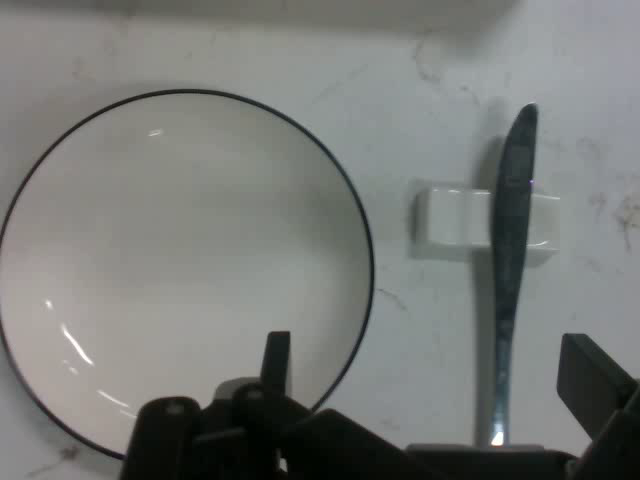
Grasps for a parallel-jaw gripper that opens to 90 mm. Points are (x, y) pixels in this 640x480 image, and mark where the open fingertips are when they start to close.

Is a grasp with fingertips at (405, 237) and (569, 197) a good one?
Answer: Yes

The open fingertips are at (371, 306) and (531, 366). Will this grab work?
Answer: No

